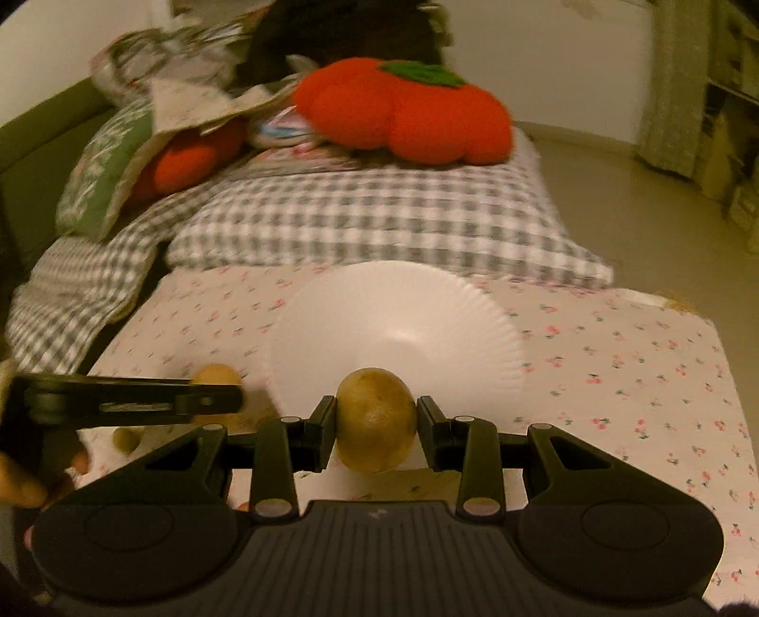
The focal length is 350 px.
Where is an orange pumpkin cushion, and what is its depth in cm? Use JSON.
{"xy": [417, 110], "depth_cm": 42.2}
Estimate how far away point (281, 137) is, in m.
0.59
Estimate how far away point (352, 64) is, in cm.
49.3
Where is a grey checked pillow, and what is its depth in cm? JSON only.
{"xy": [465, 219], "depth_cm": 39.1}
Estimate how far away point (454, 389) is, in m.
0.28
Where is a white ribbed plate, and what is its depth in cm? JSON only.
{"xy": [417, 322], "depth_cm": 33.9}
